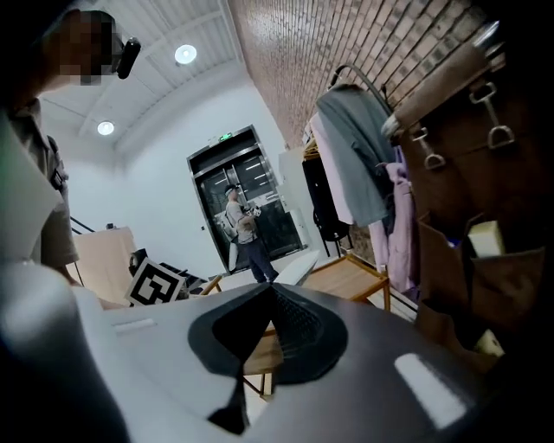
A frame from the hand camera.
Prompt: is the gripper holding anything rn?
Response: Nothing that I can see

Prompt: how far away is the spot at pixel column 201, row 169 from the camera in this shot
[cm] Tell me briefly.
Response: Close to 297.3cm.

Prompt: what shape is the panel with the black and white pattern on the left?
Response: Roughly square, tilted

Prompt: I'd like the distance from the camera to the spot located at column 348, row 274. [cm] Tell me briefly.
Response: About 45.8cm.

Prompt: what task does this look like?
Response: It's not clear, but the camera is in a room with a clothes rack and people standing around, and no handling is visible.

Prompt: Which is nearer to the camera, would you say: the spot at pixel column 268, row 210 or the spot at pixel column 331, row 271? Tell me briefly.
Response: Should be the spot at pixel column 331, row 271.

